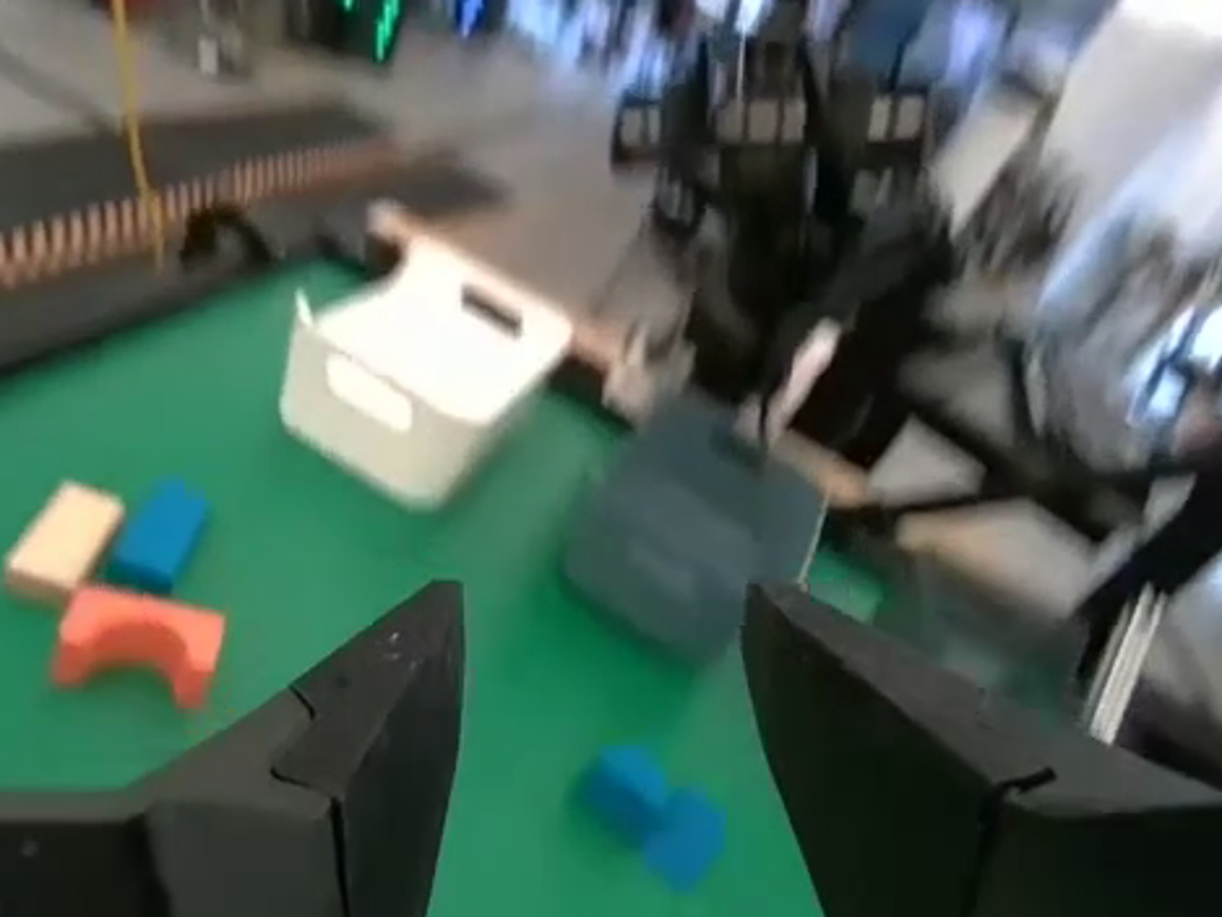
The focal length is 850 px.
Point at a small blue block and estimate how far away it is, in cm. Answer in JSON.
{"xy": [683, 847], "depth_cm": 39.8}
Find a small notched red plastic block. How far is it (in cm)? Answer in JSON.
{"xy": [157, 634], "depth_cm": 35.5}
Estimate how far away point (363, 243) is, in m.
0.762
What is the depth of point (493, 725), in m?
0.422
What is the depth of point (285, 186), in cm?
285.6
